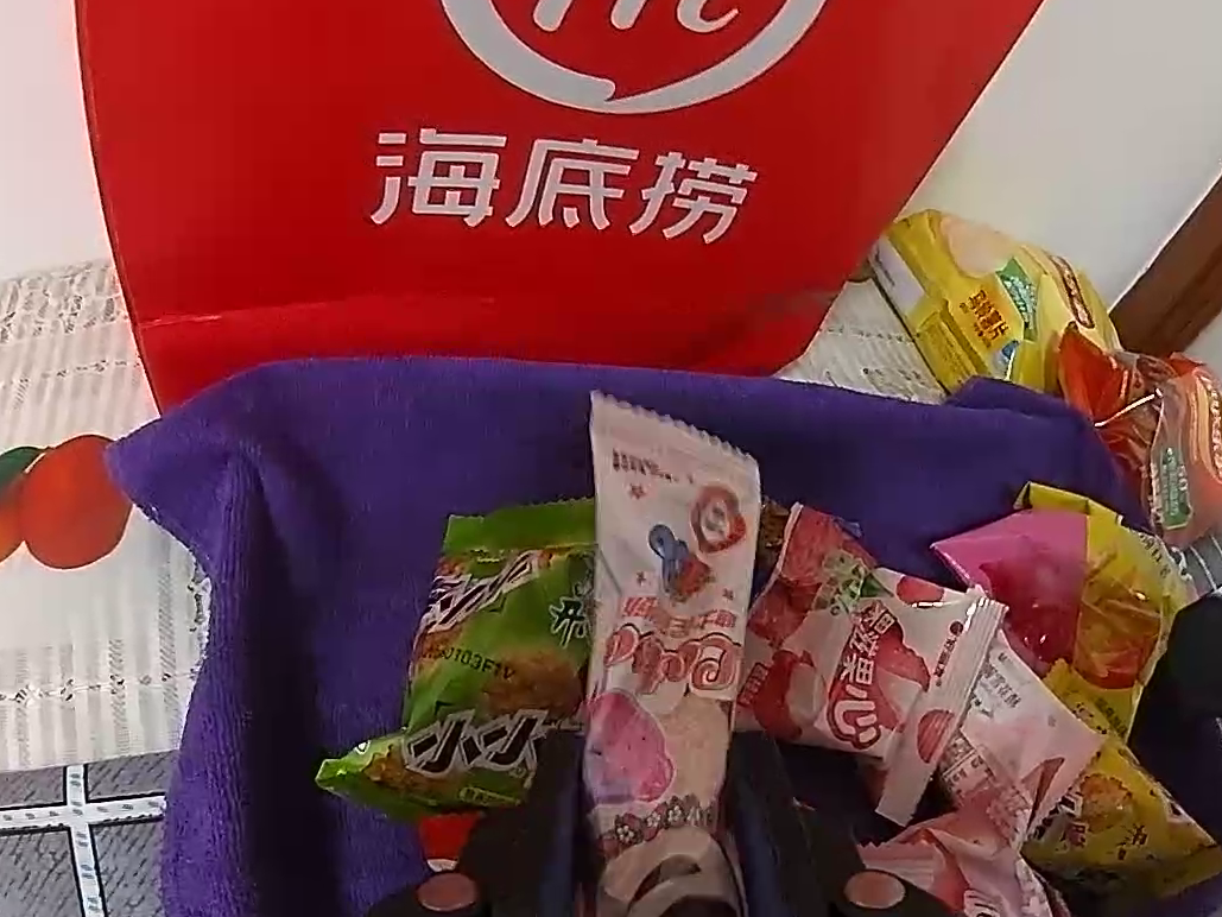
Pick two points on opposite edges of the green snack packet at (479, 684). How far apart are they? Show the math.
True size ~ 7.5 cm
Opposite edges: (410, 819), (575, 500)
Apparent size = sqrt((575 - 410)**2 + (819 - 500)**2) = 359 px
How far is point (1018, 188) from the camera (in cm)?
37.2
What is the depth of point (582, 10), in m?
0.115
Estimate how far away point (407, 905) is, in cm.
7.5
